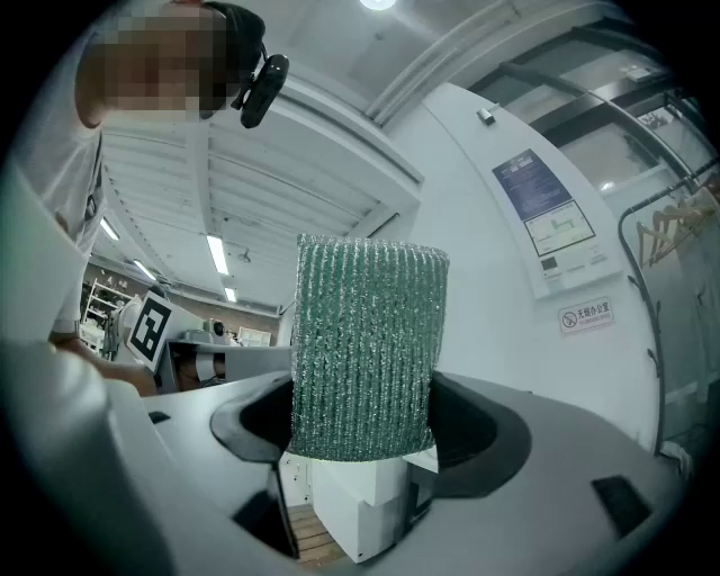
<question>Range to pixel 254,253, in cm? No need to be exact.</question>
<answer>~246cm</answer>
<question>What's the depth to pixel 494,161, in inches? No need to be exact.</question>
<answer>~33in</answer>
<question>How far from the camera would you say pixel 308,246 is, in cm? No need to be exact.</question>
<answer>~10cm</answer>
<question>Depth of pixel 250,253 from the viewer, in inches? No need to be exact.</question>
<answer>~97in</answer>
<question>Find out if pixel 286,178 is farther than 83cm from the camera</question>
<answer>Yes</answer>
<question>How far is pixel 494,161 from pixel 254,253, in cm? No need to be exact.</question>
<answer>~312cm</answer>
